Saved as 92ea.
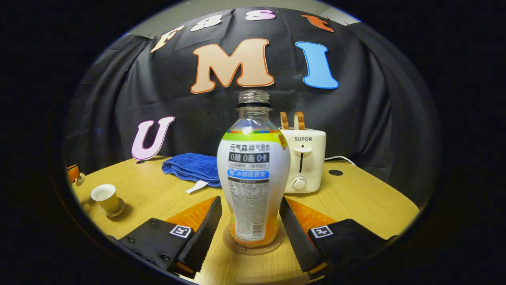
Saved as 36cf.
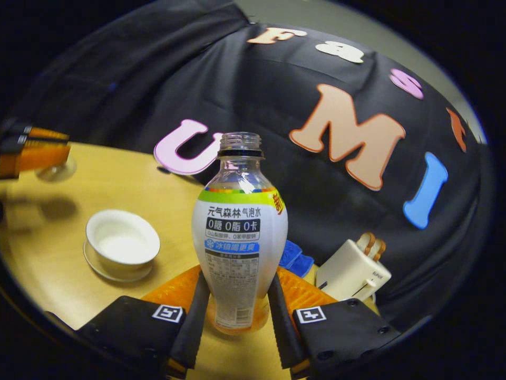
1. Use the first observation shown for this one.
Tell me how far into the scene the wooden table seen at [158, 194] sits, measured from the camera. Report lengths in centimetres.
25.2
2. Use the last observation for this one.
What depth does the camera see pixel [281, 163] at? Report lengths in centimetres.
61.4
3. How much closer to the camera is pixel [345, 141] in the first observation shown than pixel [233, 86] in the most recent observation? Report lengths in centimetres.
21.2
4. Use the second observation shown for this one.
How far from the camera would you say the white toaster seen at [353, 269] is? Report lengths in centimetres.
28.1
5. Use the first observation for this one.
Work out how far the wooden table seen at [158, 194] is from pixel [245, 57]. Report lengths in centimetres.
67.8
